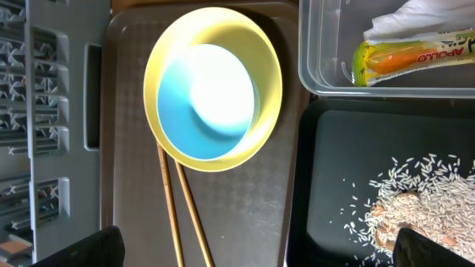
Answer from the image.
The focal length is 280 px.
What's the along-axis gap between the gripper tips and the black tray near (356, 132)? In inches, please. Digits only. Answer: 7
Say the move that gets the fingers lined up with the yellow plate near (219, 26). In inches, please. Digits only. Use signs: + is right and up. Answer: -2, 3
From the wrist camera view, how far is the light blue bowl near (205, 89) from the fingertips? In inches, please. Digits only. Answer: 11
Tell me the sideways offset of the black tray near (356, 132) relative to the end effector. In inches, please. Digits only. Count right as positive. Answer: 4
Distance from the jaw tips to the yellow plate near (219, 26) along the approach axis? In inches, please. Digits only. Answer: 11
